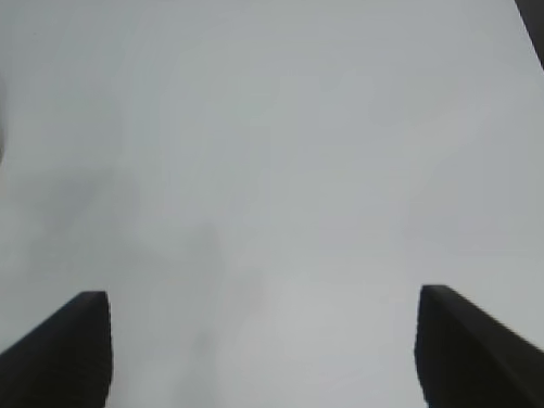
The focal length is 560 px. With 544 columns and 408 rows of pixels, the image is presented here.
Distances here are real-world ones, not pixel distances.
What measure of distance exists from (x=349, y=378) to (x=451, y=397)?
0.238 meters

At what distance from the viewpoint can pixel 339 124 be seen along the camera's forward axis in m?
0.455

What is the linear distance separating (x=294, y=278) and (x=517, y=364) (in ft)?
0.945

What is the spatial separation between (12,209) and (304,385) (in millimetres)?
251

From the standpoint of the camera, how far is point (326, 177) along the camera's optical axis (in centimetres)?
42.4

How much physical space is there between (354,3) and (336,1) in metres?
0.019

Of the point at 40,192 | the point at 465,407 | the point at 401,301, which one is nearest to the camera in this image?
the point at 465,407

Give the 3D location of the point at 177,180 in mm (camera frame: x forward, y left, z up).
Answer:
(426, 73, 18)

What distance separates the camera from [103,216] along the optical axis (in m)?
0.409

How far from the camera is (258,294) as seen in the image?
368 mm

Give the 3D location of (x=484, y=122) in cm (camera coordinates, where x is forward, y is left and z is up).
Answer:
(45.1, -16.9, 6.6)

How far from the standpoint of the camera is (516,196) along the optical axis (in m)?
0.407

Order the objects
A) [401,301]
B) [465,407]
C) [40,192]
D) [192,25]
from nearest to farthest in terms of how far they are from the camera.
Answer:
[465,407]
[401,301]
[40,192]
[192,25]

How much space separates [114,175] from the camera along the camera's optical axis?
17.00 inches

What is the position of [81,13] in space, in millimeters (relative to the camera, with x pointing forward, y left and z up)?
(558, 193, 194)

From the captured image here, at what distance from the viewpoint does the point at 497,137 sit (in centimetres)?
44.1

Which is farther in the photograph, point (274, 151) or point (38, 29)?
point (38, 29)

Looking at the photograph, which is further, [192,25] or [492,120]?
[192,25]

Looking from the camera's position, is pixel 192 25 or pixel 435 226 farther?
pixel 192 25

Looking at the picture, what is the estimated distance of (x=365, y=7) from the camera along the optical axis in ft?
1.800

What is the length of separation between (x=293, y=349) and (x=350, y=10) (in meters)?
0.349

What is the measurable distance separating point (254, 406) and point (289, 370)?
0.029 meters

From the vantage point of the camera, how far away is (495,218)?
39.7cm
